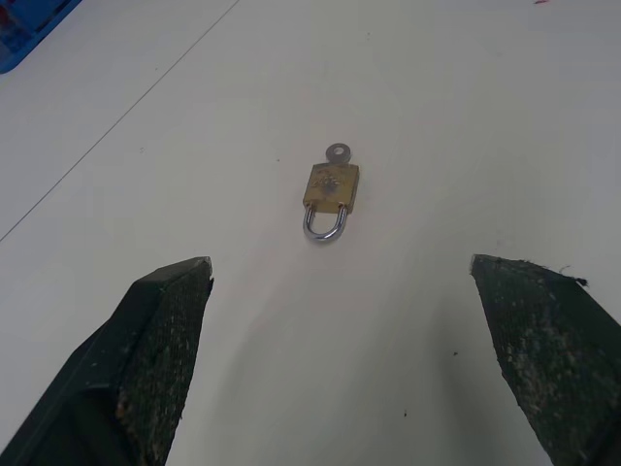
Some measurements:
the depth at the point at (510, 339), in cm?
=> 8.3
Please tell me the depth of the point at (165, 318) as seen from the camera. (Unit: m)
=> 0.072
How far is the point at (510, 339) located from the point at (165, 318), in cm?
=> 7.2
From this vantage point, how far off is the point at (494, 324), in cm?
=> 9.1
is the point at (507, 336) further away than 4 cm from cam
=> yes
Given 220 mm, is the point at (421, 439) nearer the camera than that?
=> yes
